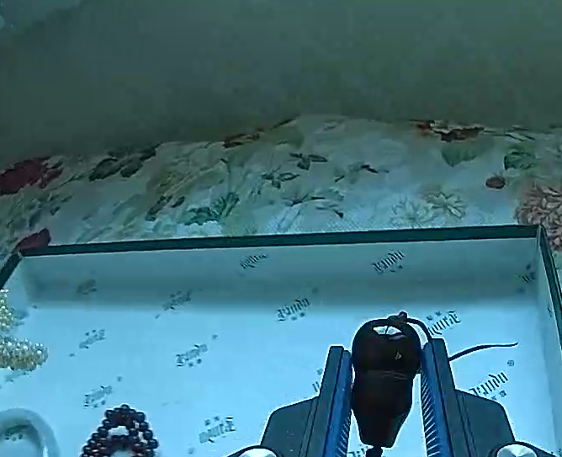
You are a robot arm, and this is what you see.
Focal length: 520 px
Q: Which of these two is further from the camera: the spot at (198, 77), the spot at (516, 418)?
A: the spot at (198, 77)
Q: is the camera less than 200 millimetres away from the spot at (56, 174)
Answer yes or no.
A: no
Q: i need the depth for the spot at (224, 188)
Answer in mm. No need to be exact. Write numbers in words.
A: three hundred seventy-eight millimetres
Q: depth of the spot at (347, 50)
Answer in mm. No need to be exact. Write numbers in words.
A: four hundred thirty-eight millimetres
